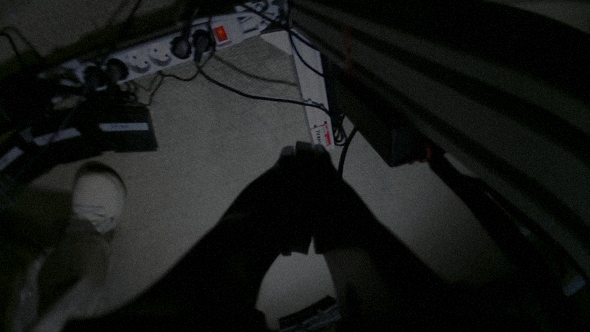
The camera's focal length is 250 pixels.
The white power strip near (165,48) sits 0.571 meters from the camera.
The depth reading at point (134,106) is 0.627 meters.
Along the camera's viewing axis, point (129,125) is 0.625 meters out.
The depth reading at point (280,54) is 0.664 meters.
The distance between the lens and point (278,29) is 0.599 meters.
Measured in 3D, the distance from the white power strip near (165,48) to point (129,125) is 0.212 meters.
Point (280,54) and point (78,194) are 0.688 meters apart.
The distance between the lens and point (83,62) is 0.551 meters.
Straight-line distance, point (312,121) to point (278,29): 0.281 meters.
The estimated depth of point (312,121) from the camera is 0.791 meters.
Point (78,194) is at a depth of 0.698 meters.
